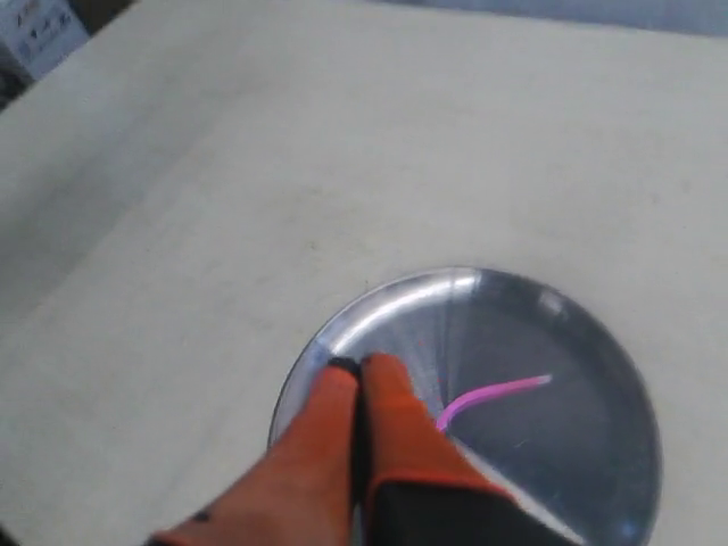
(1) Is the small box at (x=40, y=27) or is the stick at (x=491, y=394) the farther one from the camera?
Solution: the small box
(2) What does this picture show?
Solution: A gripper with orange-red fingers reaches over a round metal plate with a thin, bent pink object on it, on a pale surface.
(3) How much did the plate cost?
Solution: The photo doesn't show what it cost, so I can't tell.
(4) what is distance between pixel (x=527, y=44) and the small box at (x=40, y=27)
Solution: approx. 54.4in
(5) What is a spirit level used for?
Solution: It is used to check whether a surface is perfectly horizontal or vertical.
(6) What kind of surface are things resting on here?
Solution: A pale, flat surface, like a tabletop
